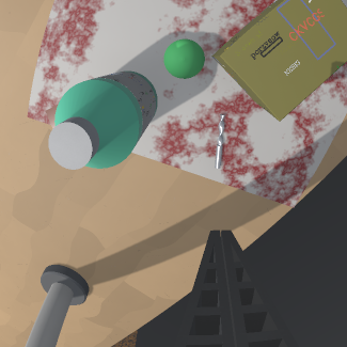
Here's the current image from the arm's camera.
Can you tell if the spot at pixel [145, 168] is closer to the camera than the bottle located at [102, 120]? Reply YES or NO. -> NO.
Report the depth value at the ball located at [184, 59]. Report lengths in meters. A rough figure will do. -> Around 0.22 meters.
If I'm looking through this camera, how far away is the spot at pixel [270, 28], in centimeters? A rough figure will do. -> Around 16 centimeters.
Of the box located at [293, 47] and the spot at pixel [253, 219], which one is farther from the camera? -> The spot at pixel [253, 219].
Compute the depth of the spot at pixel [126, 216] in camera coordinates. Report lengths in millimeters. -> Around 347 millimeters.
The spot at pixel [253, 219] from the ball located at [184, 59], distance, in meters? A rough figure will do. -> Around 0.22 meters.
